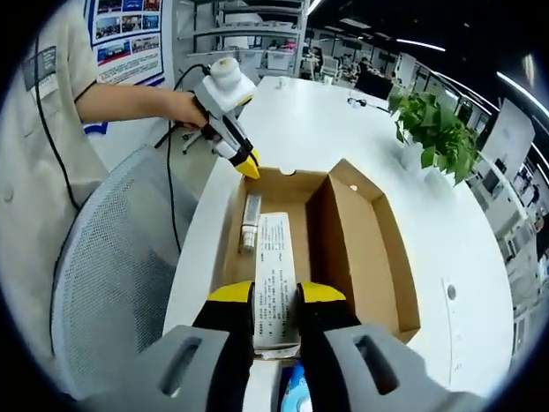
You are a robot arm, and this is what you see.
which one closer to camera, the long white carton at x=275, y=273 or the open shoe box at x=347, y=249? Use a full sentence.

Measured from the camera, the closer of the long white carton at x=275, y=273 and the open shoe box at x=347, y=249 is the long white carton.

Need depth of the surface at x=318, y=44 from the camera. In centimeters, please. Use a full sentence.

The z-distance from the camera to the surface at x=318, y=44 is 410.9 cm.

between the surface at x=162, y=138 and the surface at x=352, y=157 which is further from camera
Use a full sentence.

As for the surface at x=162, y=138 and the surface at x=352, y=157, the farther away is the surface at x=162, y=138.

Check which of the surface at x=197, y=230 and the surface at x=189, y=176 is farther from the camera. Use a full sentence.

Looking at the surface at x=197, y=230 and the surface at x=189, y=176, the one further back is the surface at x=189, y=176.

the depth at the surface at x=423, y=247 (centimeters)? Use a full sentence.

The estimated depth of the surface at x=423, y=247 from the camera is 33.7 cm.

What's the distance from my viewpoint to the surface at x=282, y=198 (centimeters)? Tell me briefly.

The depth at the surface at x=282, y=198 is 37.5 cm.

What's the 3D distance the long white carton at x=275, y=273 to the open shoe box at x=347, y=249 (centimeters)? Use a full sentence.

The estimated distance from the open shoe box at x=347, y=249 to the long white carton at x=275, y=273 is 14.8 cm.

